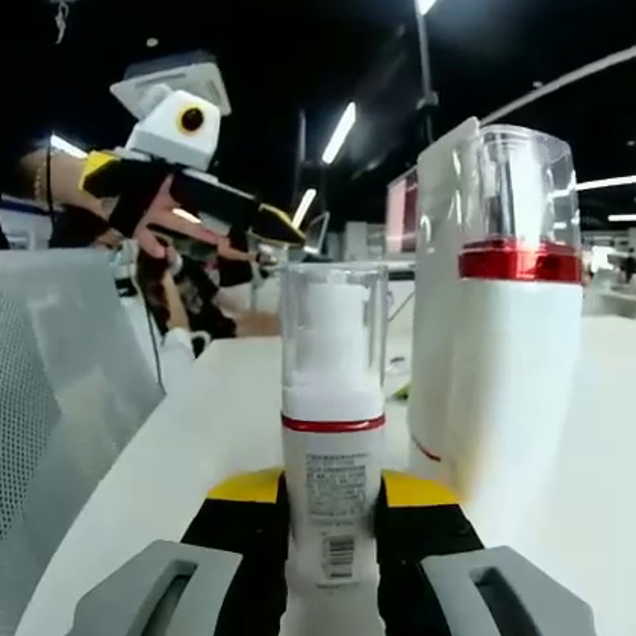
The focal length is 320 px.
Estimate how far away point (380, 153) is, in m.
0.75
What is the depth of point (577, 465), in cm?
15.1
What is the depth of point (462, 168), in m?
0.11
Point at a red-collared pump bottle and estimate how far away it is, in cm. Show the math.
Position in the image: (335, 303)
Edges: (283, 424), (383, 424)
Span in the image = 383 - 283 = 100 px
Physical span ≈ 2.7 cm
Distance = focal length * physical span / span in the image = 320 * 2.7 / 100 = 8.6 cm
